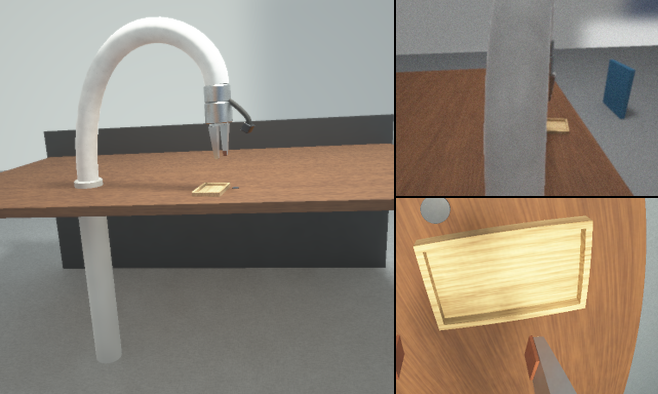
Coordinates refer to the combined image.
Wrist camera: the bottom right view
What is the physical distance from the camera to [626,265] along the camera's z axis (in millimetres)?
210

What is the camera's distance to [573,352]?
263mm

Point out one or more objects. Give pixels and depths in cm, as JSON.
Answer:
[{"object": "tray", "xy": [507, 271], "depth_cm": 18.3}, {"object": "coin", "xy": [435, 208], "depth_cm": 14.4}]

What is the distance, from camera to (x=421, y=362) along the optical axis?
0.750 feet

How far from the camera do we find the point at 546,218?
0.552 feet

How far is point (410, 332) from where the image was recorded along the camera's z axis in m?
0.202

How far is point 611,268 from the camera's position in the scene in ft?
0.680
